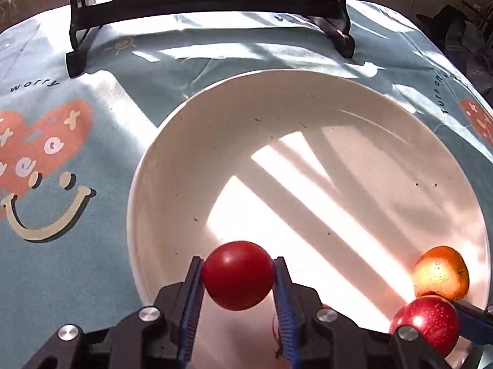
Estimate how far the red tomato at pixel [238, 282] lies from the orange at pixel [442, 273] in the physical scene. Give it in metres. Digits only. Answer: 0.125
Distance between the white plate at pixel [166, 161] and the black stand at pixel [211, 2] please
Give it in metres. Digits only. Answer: 0.258
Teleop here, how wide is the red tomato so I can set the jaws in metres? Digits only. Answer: 0.030
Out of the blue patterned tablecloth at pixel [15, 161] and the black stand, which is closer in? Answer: blue patterned tablecloth
